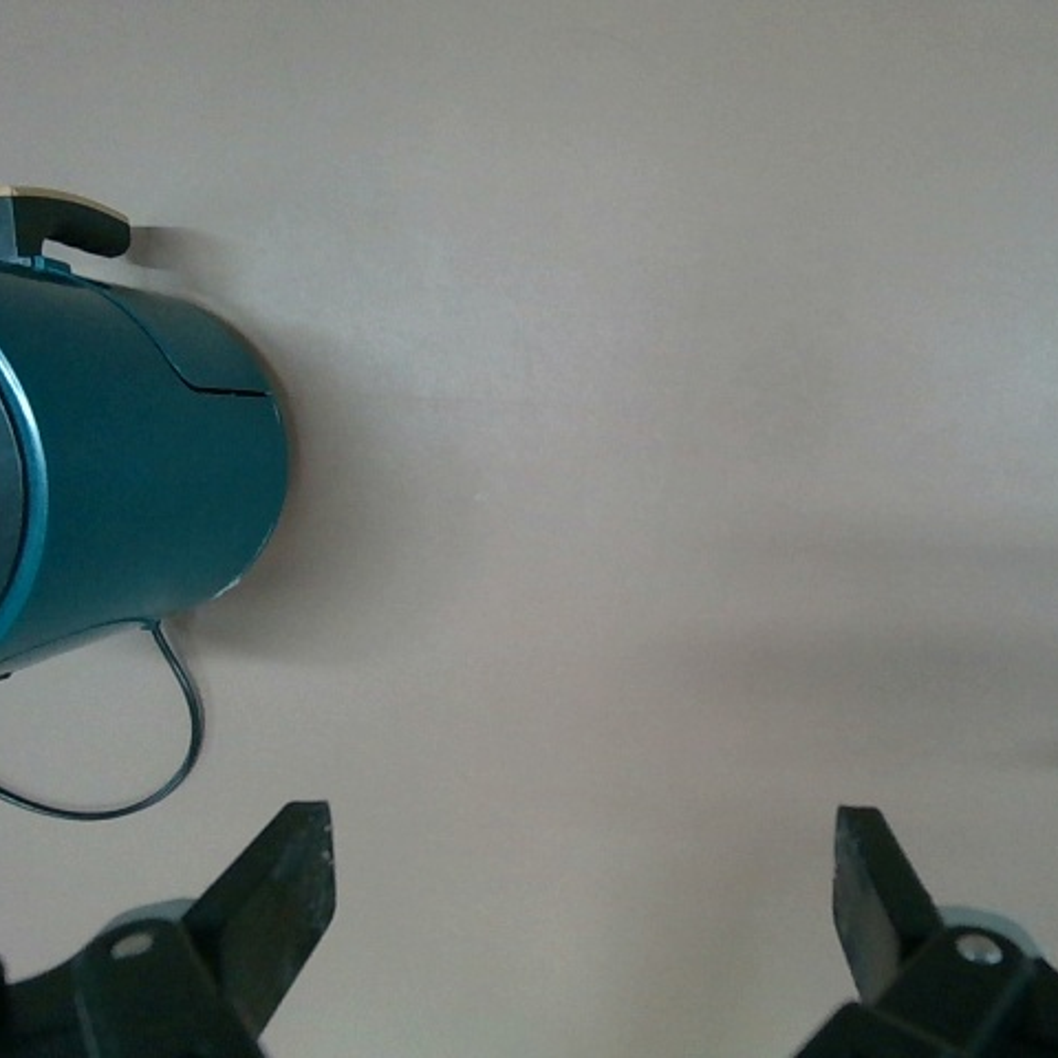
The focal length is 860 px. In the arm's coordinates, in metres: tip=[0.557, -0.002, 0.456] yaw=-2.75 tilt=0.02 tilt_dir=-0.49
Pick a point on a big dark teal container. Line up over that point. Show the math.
Big dark teal container: at (109, 450)
Going straight down, the gripper lands at: (631, 576)
Offset right in the image: about -0.250 m
Offset up in the image: about 0.092 m
Image right, in the arm's axes = (cos(yaw), sin(yaw)) = (cos(-2.75), sin(-2.75)) = (-0.924, -0.382)
Image up, in the arm's axes = (-sin(yaw), cos(yaw)) = (0.382, -0.924)
Move = offset right * image right + offset up * image up = -0.250 * (-0.924, -0.382) + 0.092 * (0.382, -0.924) = (0.266, 0.010) m
New position = tip + move = (0.557, -0.002) + (0.266, 0.010) = (0.823, 0.008) m
Distance to move = sqrt(0.266^2 + 0.010^2) = 0.266 m
Lined up before moving (within 0.02 m)? 0.266 >= 0.02, so no
